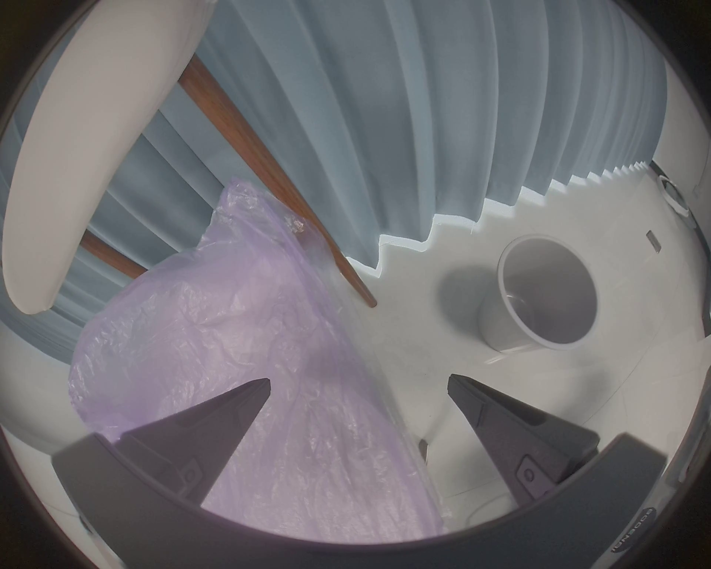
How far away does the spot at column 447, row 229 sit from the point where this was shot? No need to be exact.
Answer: 62 cm
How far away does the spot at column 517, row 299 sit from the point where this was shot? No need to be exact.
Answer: 44 cm
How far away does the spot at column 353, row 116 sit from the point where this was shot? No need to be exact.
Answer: 30 cm
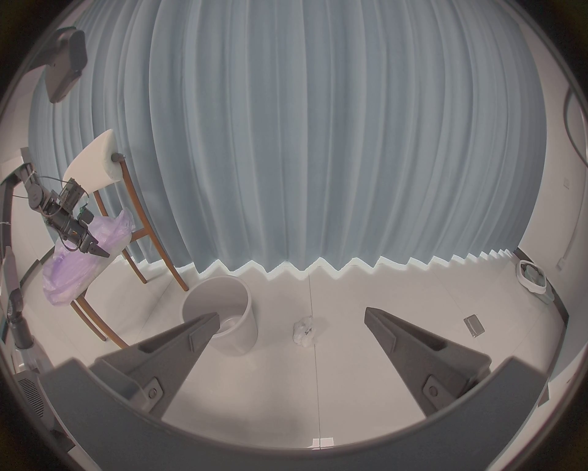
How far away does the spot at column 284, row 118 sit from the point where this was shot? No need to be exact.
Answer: 49 cm
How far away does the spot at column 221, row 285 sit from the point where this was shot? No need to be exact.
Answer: 53 cm
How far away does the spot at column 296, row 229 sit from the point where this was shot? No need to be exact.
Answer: 70 cm
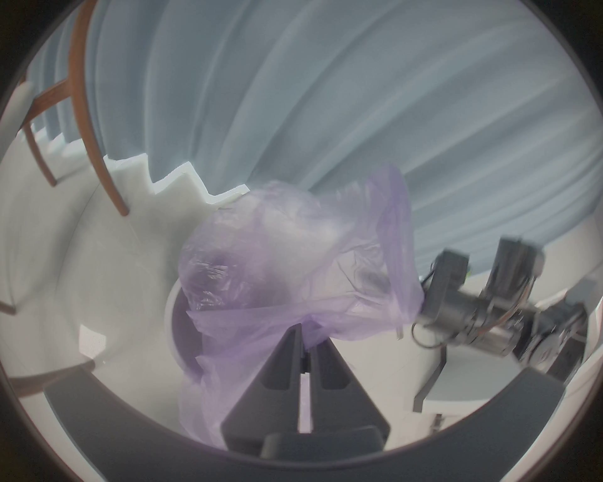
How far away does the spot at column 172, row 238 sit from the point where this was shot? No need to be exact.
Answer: 37 cm
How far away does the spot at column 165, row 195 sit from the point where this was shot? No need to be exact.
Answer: 39 cm
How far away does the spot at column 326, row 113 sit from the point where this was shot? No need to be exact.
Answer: 28 cm
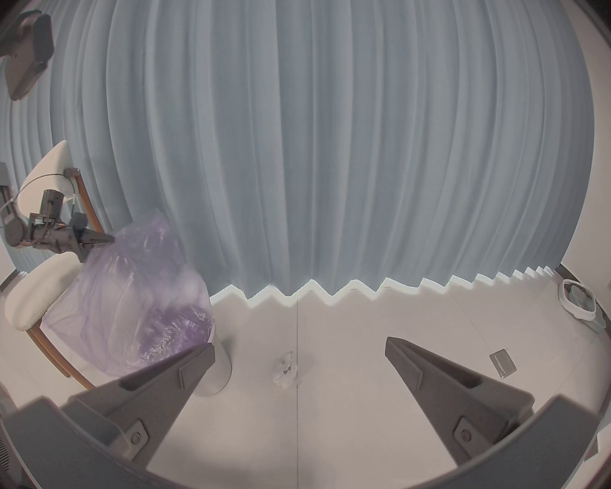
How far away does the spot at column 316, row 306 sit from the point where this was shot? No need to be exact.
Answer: 75 cm
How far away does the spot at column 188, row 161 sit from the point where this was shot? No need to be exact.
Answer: 55 cm
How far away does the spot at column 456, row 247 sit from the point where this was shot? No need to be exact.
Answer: 69 cm
